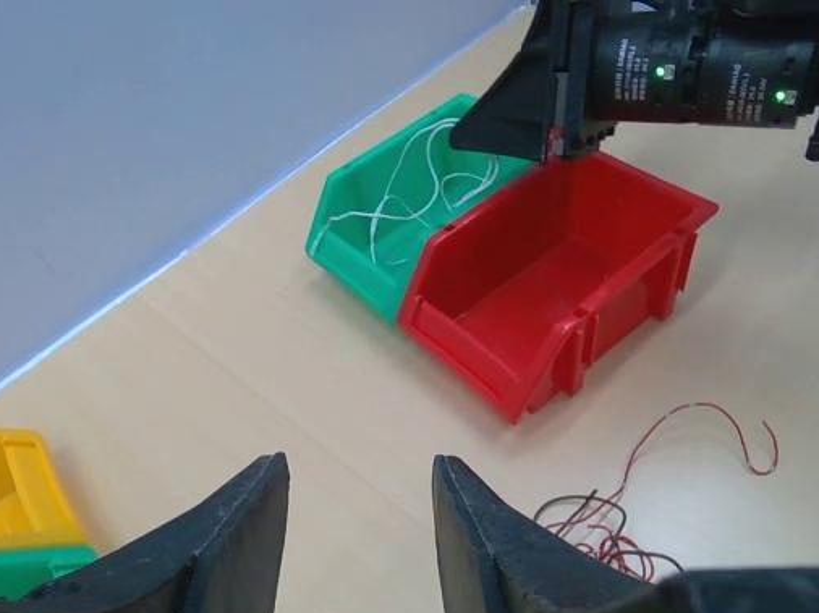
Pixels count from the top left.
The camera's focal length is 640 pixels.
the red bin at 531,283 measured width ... 127 mm.
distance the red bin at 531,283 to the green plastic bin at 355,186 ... 158 mm.
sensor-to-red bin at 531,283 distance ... 479 mm.
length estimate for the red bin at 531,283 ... 182 mm.
